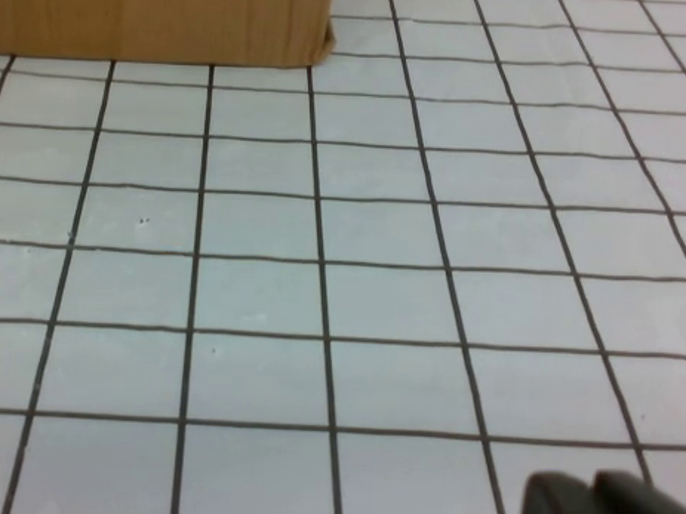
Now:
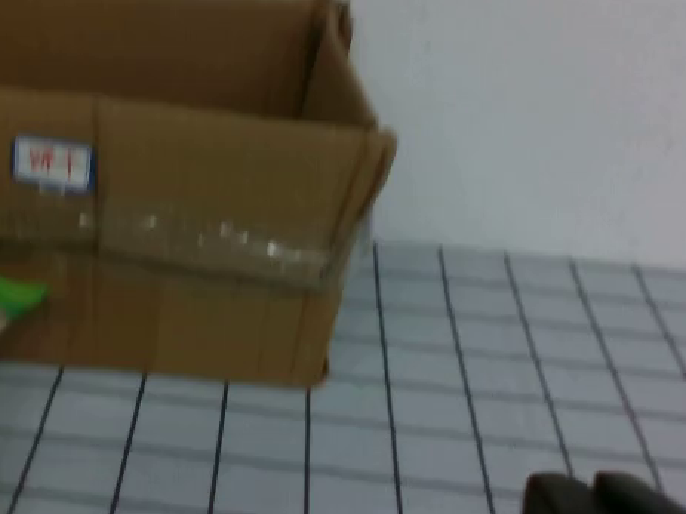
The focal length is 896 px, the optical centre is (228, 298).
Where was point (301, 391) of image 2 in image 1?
[301, 71]
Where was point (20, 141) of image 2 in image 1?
out of view
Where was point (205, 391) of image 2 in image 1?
[186, 75]
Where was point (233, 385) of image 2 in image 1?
[220, 68]
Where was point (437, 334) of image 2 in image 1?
[458, 10]
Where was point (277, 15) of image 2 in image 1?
out of view
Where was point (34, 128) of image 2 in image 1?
out of view
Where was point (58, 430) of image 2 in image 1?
[13, 115]
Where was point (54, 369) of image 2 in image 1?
[3, 58]
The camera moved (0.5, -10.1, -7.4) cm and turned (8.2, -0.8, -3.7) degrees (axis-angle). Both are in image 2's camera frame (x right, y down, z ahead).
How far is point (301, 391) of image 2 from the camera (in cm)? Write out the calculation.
Same point in image 1: (301, 71)
Lens distortion: small
Without the rotation = (301, 71) rotated by (-8.2, 0.8, 3.7) degrees = (322, 209)
Parallax in y = 209 - 391 = -182 px
Pixels from centre = 209 - 298 = -89 px
Depth = (focal length * move down - pixels from centre * move ahead) / parallax = (896 * (-10.1) - (-89) * (-7.4)) / (-182) = (-9049.6 - 658.6) / (-182) = -9708.2 / (-182) = 53.3 cm
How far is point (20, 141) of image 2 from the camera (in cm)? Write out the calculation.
Same point in image 1: out of view, so can't triangulate
Depth by eye ~ 40.4 cm
